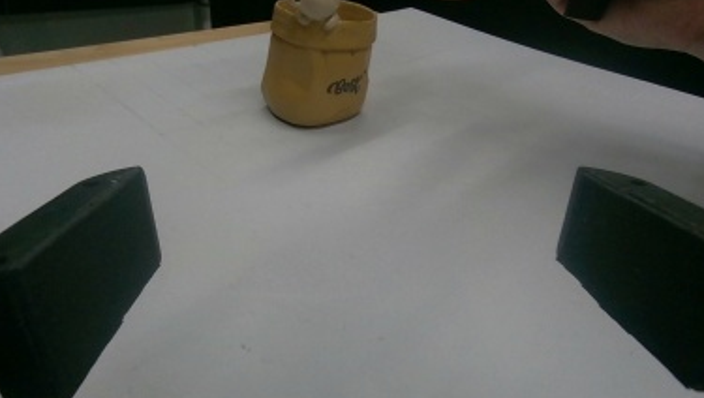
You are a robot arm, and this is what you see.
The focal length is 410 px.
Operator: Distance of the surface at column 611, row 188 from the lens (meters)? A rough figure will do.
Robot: 0.08 m or so.
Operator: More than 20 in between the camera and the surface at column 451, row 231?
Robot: no
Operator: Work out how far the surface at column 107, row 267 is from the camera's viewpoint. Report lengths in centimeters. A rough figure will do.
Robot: The surface at column 107, row 267 sits about 7 cm away.
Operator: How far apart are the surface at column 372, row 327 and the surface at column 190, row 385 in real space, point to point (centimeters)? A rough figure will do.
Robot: Roughly 8 cm.
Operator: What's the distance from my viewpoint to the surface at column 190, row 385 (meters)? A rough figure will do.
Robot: The camera is 0.14 m from the surface at column 190, row 385.
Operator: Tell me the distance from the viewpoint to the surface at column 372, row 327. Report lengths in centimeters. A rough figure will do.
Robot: About 18 cm from the camera.
